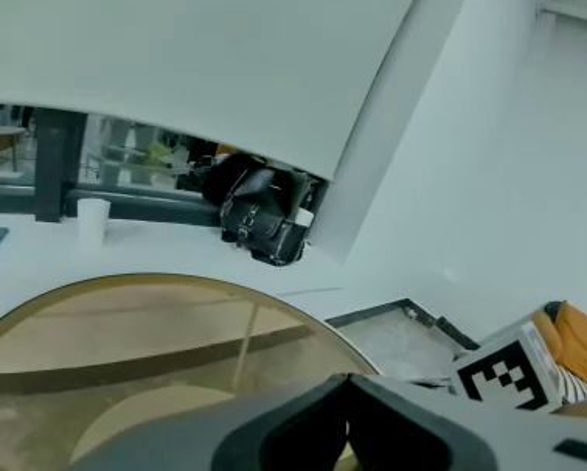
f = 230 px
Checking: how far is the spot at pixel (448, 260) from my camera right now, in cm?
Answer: approx. 141.2 centimeters
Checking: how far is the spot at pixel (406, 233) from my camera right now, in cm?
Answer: approx. 107.5 centimeters
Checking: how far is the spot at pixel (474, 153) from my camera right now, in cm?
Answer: approx. 111.1 centimeters
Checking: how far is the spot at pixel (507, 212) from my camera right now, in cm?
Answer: approx. 112.4 centimeters
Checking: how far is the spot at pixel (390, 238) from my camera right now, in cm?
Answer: approx. 100.6 centimeters
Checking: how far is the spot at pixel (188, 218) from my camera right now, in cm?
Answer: approx. 80.4 centimeters
